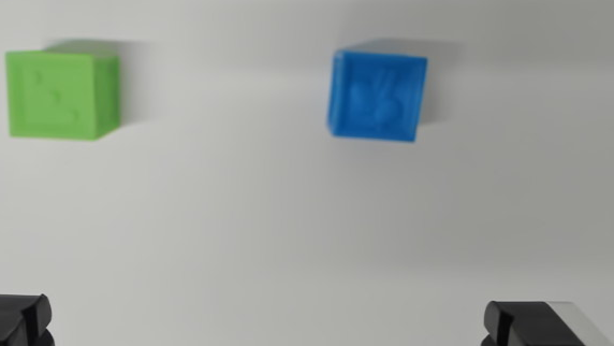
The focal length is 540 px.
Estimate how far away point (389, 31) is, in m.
0.389
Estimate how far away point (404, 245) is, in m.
0.422
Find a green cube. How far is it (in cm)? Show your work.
Position in the image: (63, 95)
Edge pixels: (9, 95), (118, 95)
Size in pixels = 118 - 9 = 109 px
Real size ≈ 7.0 cm
Distance from the camera = focal length · real size / size in pixels = 540 · 7.0 / 109 = 34.7 cm
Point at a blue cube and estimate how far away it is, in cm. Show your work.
Position in the image: (376, 95)
Edge pixels: (331, 92), (421, 100)
Size in pixels = √((421 - 331)² + (100 - 92)²) = 90 px
Real size ≈ 5.8 cm
Distance from the camera = focal length · real size / size in pixels = 540 · 5.8 / 90 = 34.8 cm
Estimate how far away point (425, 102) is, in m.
0.399
